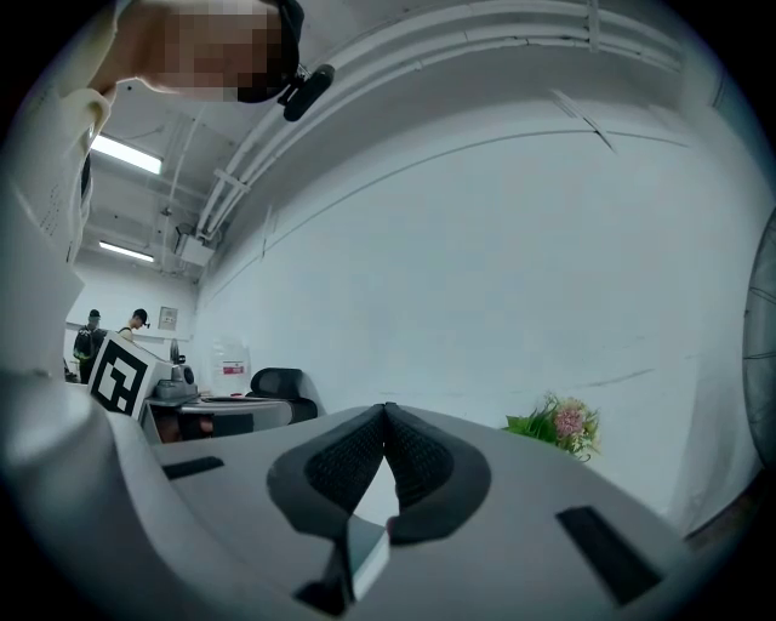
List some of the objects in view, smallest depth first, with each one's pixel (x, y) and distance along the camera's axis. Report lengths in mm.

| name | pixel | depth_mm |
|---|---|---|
| black office chair | [281, 383] | 837 |
| clear plastic bag | [230, 369] | 1095 |

